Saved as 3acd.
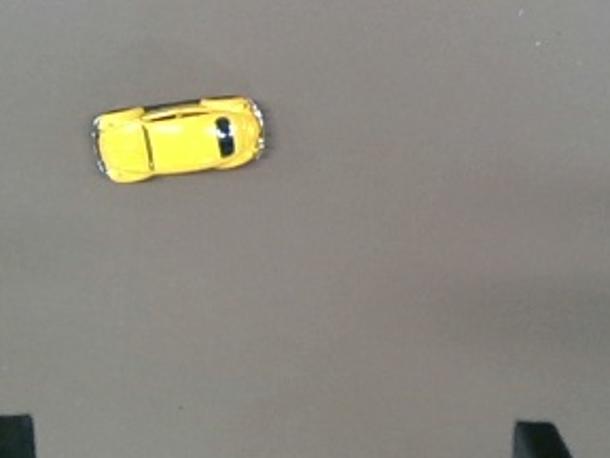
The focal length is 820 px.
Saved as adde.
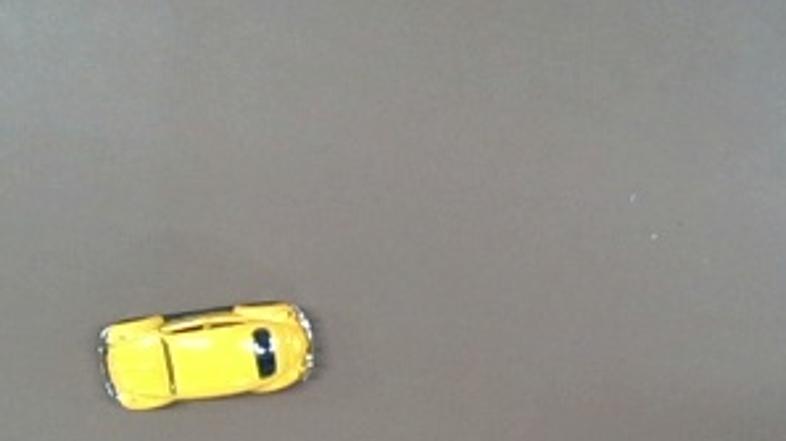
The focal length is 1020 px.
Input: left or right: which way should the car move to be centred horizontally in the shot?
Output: right
